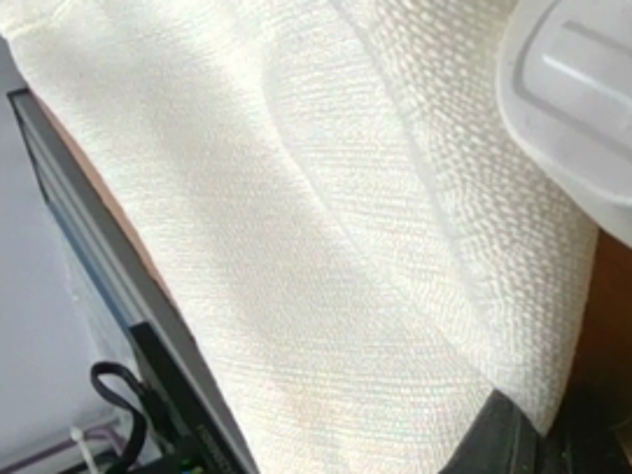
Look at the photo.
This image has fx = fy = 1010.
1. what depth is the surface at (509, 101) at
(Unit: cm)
7.7 cm
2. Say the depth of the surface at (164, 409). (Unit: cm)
48.6 cm
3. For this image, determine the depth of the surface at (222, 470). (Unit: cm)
43.8 cm
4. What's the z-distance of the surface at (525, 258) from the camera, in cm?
11.8 cm
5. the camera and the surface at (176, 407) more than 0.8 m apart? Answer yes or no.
no
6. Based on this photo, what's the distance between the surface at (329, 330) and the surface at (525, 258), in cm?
8.2 cm
